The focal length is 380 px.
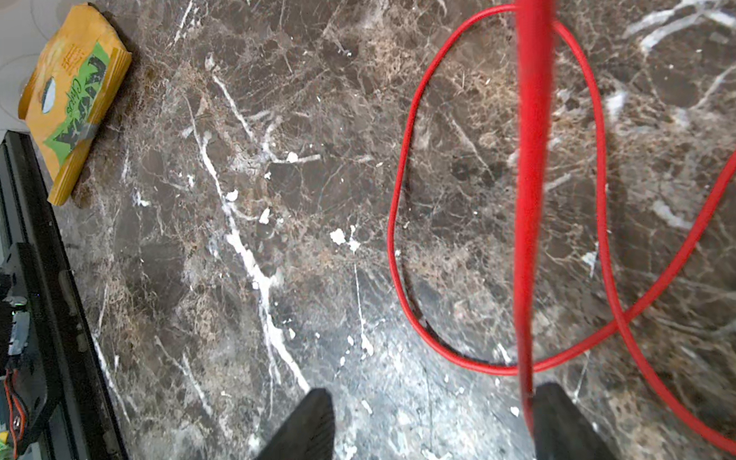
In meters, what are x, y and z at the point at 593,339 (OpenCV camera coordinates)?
(0.085, 0.039, 0.133)

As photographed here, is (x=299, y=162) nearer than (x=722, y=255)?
No

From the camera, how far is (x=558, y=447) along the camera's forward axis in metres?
0.075

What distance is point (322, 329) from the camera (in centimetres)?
21.6

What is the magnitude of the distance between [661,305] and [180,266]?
0.299 metres

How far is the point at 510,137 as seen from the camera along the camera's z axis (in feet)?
0.528

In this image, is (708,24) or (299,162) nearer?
(708,24)

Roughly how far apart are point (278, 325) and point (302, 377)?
32mm

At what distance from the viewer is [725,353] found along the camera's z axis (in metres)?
0.109

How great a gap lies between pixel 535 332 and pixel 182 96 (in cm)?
32.7

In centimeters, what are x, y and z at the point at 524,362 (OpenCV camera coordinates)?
(6.3, 4.9, 14.7)

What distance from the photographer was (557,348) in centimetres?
14.1

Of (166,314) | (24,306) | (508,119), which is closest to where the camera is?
(508,119)

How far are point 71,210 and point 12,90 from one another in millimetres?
271

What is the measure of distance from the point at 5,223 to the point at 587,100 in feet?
2.117

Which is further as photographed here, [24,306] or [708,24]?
[24,306]

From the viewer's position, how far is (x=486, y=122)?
0.554 ft

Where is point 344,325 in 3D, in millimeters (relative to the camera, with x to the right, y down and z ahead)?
(-10, 45, 207)

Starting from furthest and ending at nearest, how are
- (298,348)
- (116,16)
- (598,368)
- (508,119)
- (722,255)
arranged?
(116,16) → (298,348) → (508,119) → (598,368) → (722,255)

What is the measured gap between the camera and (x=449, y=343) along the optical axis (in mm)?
170

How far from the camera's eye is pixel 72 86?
0.449m

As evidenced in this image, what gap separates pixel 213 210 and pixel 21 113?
38.7 centimetres

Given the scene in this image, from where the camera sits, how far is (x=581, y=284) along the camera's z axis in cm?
13.8
